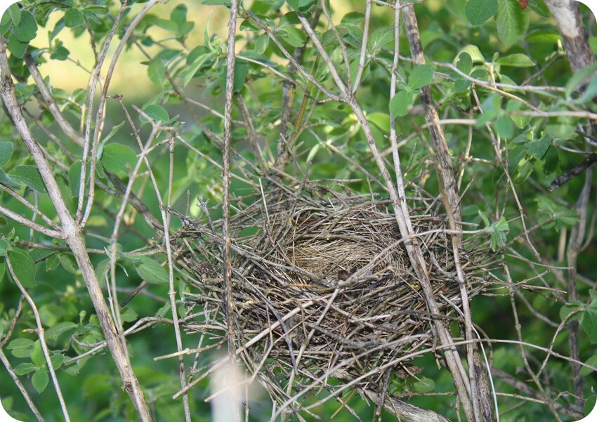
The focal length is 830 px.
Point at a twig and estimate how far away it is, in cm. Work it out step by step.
Location: (41, 338)
Edge pixels: (7, 255), (69, 421)
Span in the image = √((69 - 7)² + (421 - 255)²) = 177 px
True span ≈ 11.4 cm
Distance from the camera = focal length · true span / span in the image = 830 · 11.4 / 177 = 53.5 cm
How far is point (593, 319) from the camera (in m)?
0.57
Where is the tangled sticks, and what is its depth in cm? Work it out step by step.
Location: (324, 290)
Edge pixels: (192, 284), (476, 292)
Span in the image = √((476 - 192)² + (292 - 284)²) = 284 px
True span ≈ 19.3 cm
Distance from the camera = focal length · true span / span in the image = 830 · 19.3 / 284 = 56.4 cm
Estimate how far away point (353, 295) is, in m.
0.58
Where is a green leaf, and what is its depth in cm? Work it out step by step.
Location: (22, 266)
Edge pixels: (13, 247), (31, 286)
Span in the image = √((31 - 13)² + (286 - 247)²) = 43 px
True span ≈ 2.9 cm
Distance from the camera = focal length · true span / span in the image = 830 · 2.9 / 43 = 56.0 cm
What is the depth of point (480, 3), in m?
0.55
